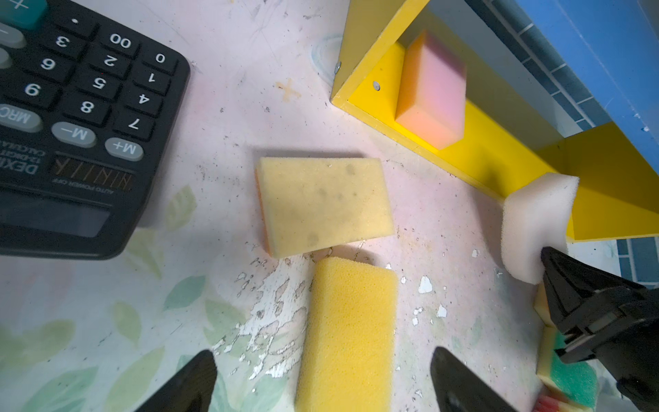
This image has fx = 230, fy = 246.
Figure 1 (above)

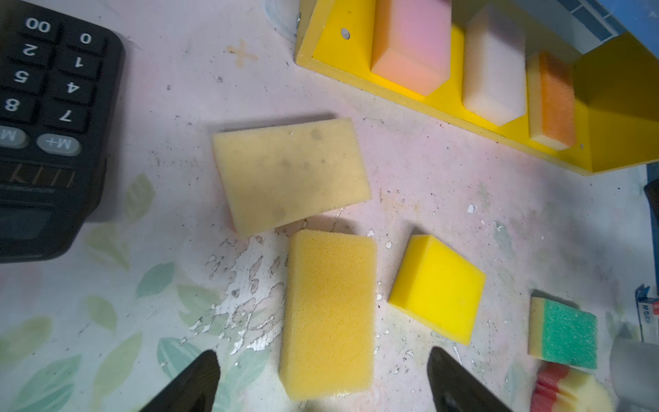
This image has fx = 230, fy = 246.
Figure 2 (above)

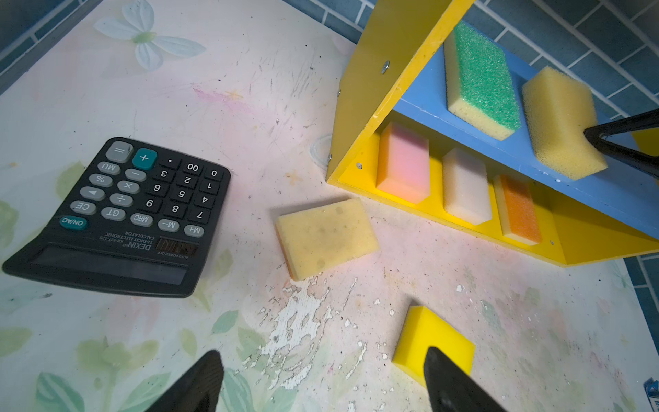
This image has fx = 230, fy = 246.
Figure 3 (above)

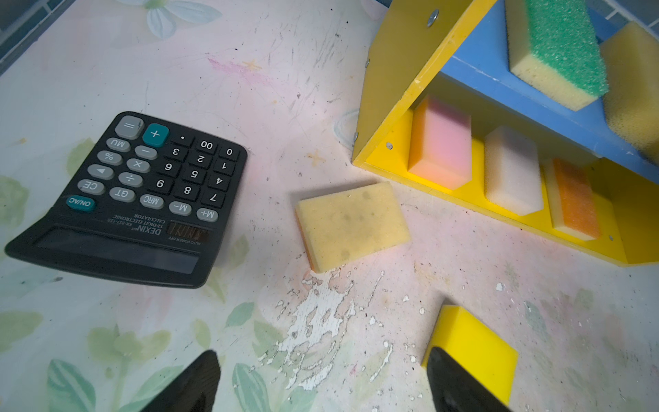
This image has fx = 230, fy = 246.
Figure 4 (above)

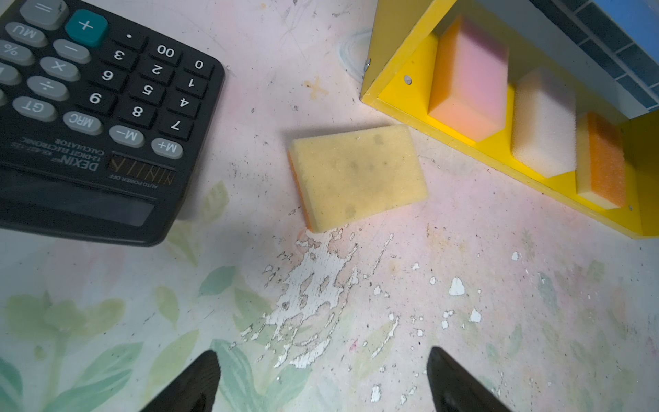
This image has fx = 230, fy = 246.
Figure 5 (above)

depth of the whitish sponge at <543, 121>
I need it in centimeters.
26.2 centimeters
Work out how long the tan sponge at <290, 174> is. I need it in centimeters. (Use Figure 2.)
11.4 centimeters
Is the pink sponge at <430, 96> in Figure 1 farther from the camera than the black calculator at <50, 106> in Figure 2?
Yes
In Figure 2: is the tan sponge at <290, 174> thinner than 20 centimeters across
Yes
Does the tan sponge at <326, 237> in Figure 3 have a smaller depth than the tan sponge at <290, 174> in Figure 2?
No
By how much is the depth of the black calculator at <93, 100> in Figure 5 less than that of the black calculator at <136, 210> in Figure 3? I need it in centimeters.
7.4 centimeters
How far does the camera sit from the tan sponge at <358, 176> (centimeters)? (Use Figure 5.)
19.3 centimeters
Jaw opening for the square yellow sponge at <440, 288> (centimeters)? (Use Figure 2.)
9.0 centimeters
